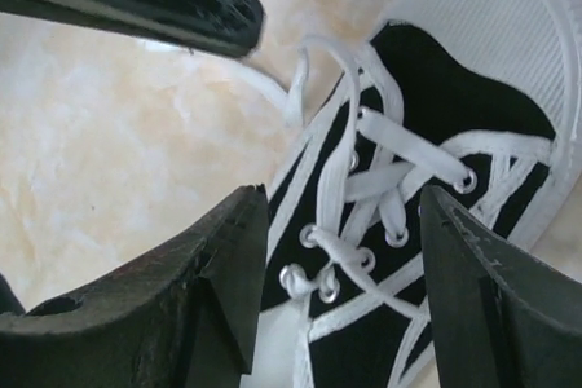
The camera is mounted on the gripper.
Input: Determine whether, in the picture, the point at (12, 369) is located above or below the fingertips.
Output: below
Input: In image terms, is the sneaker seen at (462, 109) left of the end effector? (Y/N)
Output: N
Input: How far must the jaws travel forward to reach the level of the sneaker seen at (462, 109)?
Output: 5.0 cm
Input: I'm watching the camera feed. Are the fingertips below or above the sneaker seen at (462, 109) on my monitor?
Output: below
